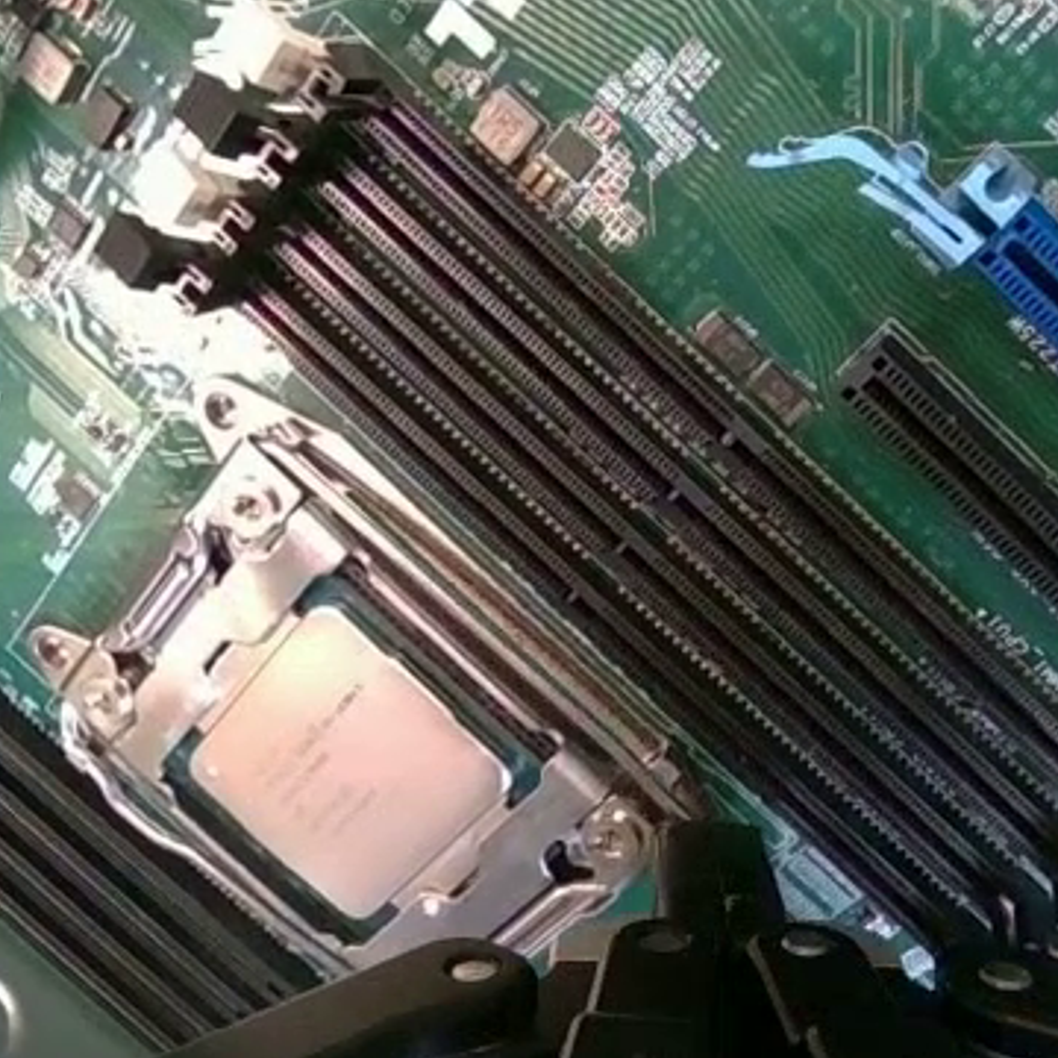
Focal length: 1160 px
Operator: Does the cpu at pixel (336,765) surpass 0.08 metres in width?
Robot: Nope
